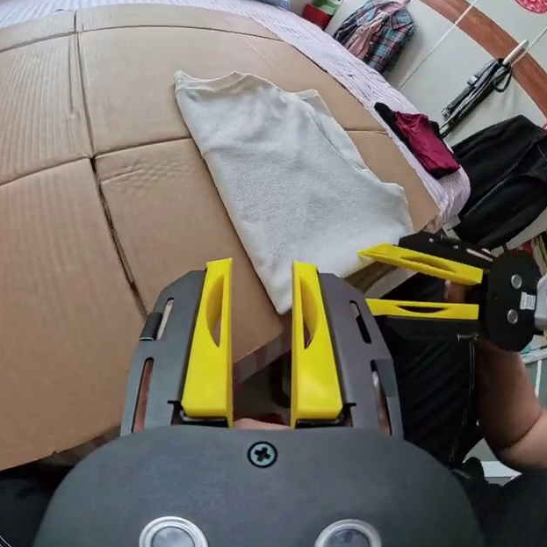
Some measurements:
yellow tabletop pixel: not in the image
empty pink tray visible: no
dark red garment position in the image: (421, 133)
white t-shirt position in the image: (285, 166)
